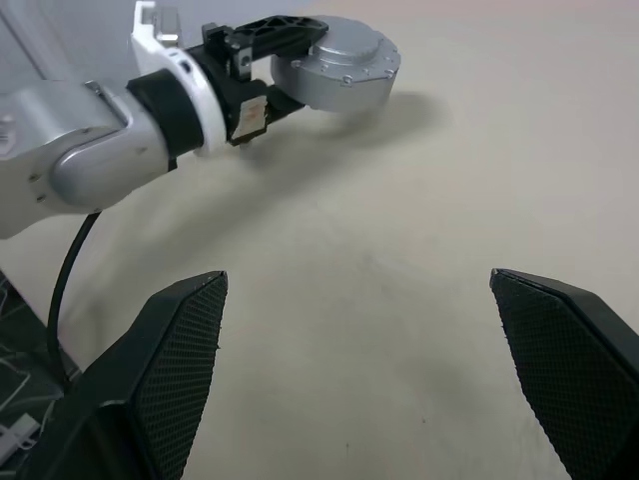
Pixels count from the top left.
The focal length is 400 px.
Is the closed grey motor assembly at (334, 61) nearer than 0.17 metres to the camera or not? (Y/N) N
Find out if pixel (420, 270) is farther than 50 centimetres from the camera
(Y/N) N
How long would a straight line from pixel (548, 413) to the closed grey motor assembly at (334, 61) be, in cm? 20.2
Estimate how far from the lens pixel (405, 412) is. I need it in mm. 164
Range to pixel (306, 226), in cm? 24.6
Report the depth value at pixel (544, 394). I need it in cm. 7.9
